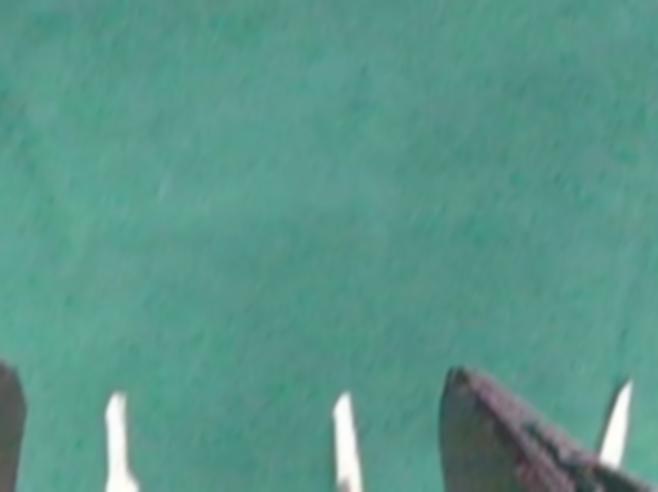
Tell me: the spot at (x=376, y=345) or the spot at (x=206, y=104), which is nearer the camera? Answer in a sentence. The spot at (x=206, y=104) is nearer the lens.
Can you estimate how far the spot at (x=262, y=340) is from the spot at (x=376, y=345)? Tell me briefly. Somewhere around 33 mm.
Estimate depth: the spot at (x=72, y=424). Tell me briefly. Roughly 279 mm from the viewpoint.
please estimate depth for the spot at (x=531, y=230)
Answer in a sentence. The camera is 298 mm from the spot at (x=531, y=230).
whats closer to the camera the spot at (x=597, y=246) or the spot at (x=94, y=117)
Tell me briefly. Going with the spot at (x=94, y=117).
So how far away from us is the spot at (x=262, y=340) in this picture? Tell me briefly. 287 mm or so.
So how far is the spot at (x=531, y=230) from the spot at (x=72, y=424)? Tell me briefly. Approximately 136 mm.
